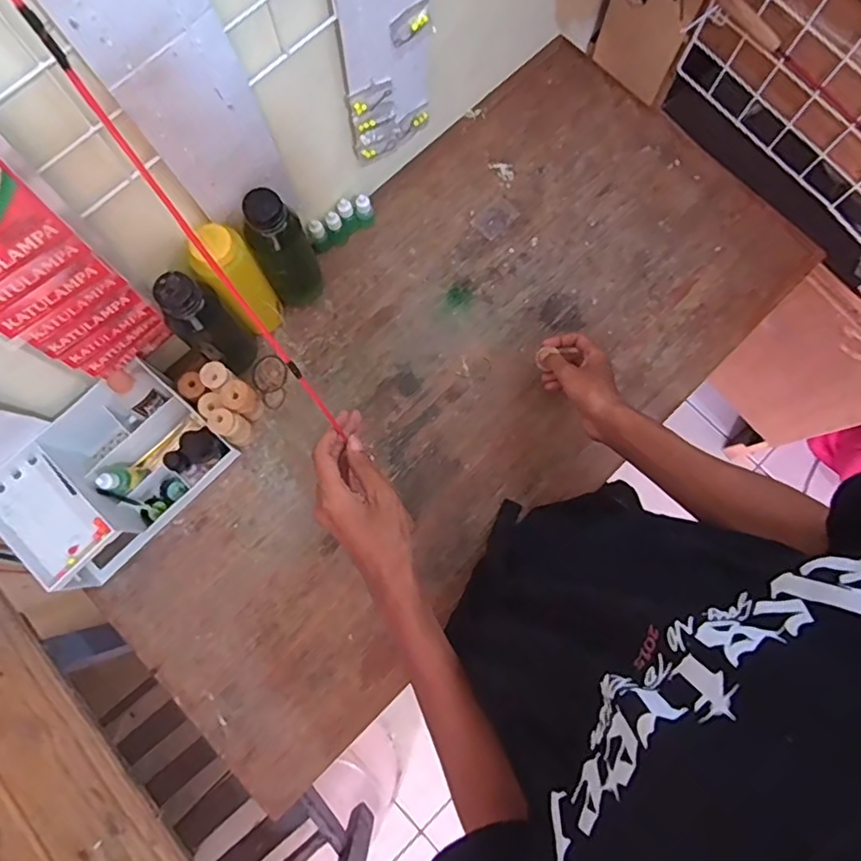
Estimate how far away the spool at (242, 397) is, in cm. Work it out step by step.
Edges: (223, 383), (260, 417)
Real size ≈ 6.0 cm
Apparent size = sqrt((260 - 223)^2 + (417 - 383)^2) = 50 px
Focal length ≈ 580 px
Depth = focal length * real size / apparent size = 580 * 6.0 / 50 = 69.6 cm
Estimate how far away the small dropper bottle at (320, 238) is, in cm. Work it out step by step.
Edges: (312, 219), (326, 251)
Real size ≈ 4.6 cm
Apparent size = sqrt((326 - 312)^2 + (251 - 219)^2) = 35 px
Depth = focal length * real size / apparent size = 580 * 4.6 / 35 = 76.2 cm
